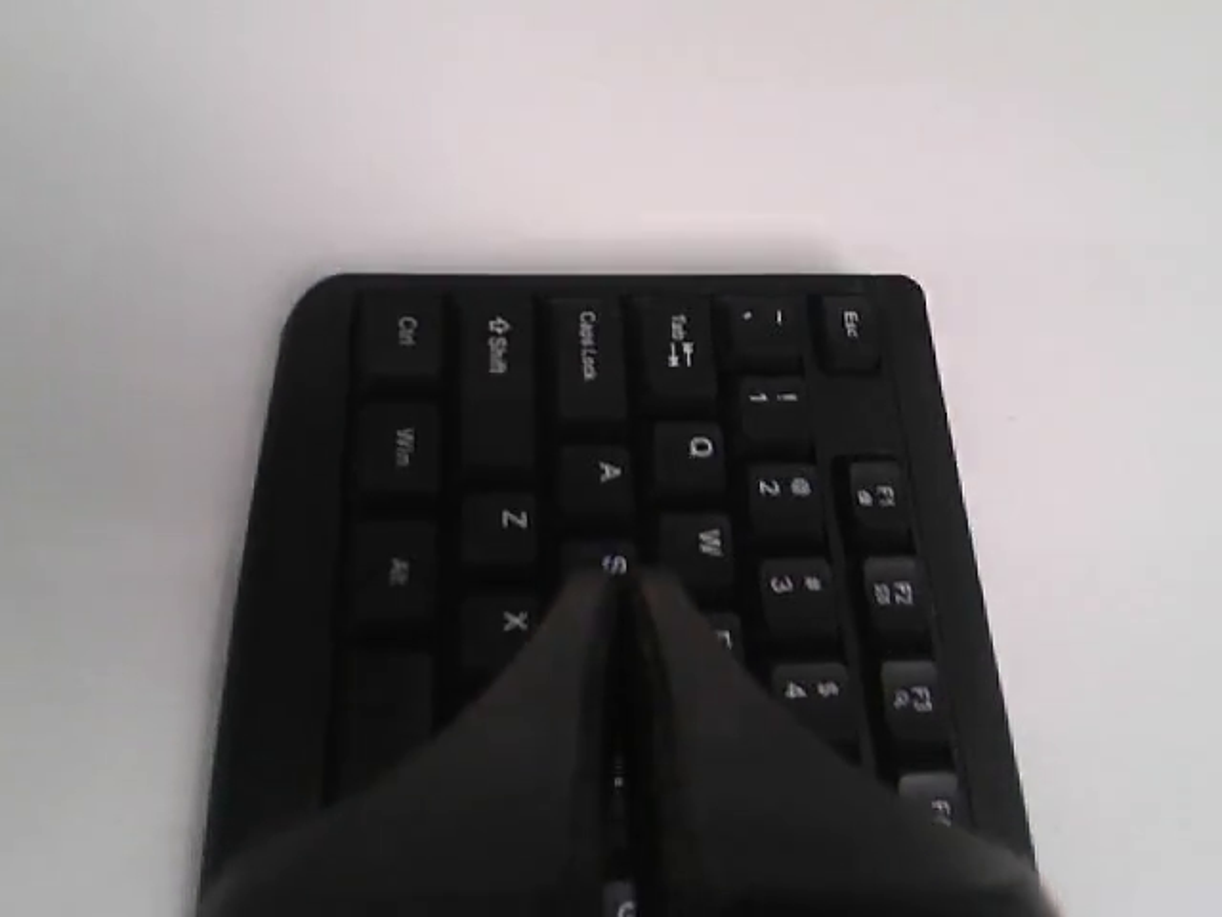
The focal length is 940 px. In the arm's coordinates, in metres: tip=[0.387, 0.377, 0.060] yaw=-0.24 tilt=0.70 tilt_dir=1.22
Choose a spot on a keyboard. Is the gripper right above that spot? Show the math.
Keyboard: at (478, 438)
Going straight down, the gripper lands at: (574, 706)
Error right in the image ≈ -0.023 m
Error up in the image ≈ 0.050 m
Image right, in the arm's axes = (cos(yaw), sin(yaw)) = (cos(-0.24), sin(-0.24)) = (0.971, -0.238)
Image up, in the arm's axes = (-sin(yaw), cos(yaw)) = (0.238, 0.971)
Move = error right × image right + error up × image up = -0.023 × (0.971, -0.238) + 0.050 × (0.238, 0.971) = (-0.010, 0.054) m
Target = tip + move = (0.387, 0.377) + (-0.010, 0.054) = (0.377, 0.431) m
Distance to move = √((-0.010)² + 0.054²) = 0.055 m
Lined up (within 0.02 m)? 0.055 ≥ 0.02, so no
